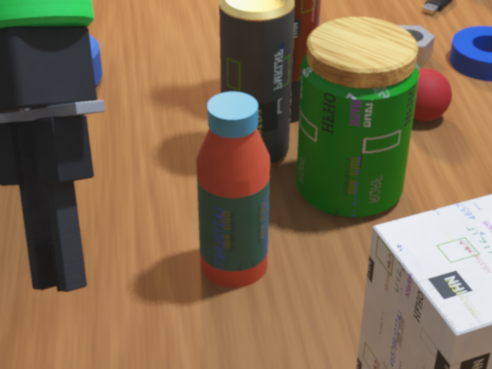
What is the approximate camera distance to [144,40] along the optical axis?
0.86m

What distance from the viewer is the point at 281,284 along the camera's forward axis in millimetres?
602

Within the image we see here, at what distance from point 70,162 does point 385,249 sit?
16.6 centimetres

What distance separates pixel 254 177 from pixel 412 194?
176 millimetres

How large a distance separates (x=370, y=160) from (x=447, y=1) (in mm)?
356

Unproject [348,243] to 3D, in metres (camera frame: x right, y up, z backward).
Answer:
(0.072, -0.041, -0.634)

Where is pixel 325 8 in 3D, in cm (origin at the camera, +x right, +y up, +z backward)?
(8.0, 17.7, -91.2)

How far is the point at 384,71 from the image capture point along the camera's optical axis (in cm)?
57.9

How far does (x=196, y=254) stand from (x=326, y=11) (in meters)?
0.37

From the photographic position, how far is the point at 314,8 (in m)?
0.70

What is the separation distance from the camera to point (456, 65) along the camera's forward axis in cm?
81.6

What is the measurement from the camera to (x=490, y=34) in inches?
32.67

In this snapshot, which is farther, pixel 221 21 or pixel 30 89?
pixel 221 21

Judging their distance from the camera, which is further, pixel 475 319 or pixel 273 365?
pixel 273 365

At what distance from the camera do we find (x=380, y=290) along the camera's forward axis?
0.42 meters

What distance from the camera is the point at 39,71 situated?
17.79 inches

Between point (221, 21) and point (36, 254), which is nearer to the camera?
point (36, 254)
